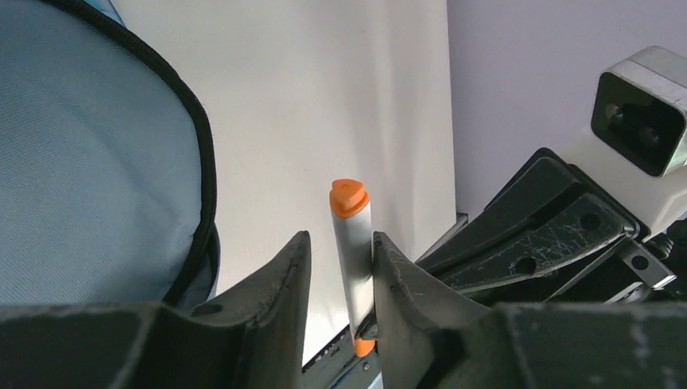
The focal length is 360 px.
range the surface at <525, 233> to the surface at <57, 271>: 237 millimetres.
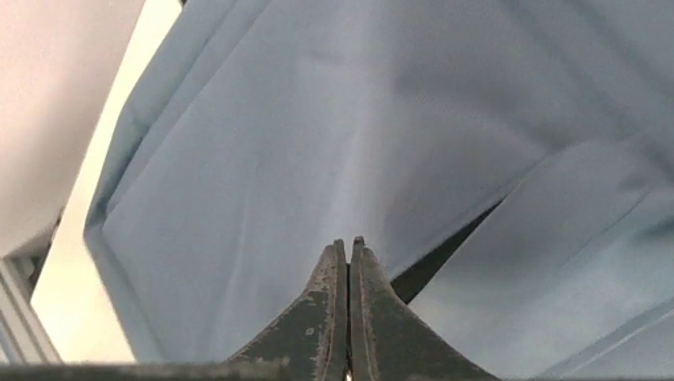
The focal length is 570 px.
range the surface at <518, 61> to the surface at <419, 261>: 79 millimetres.
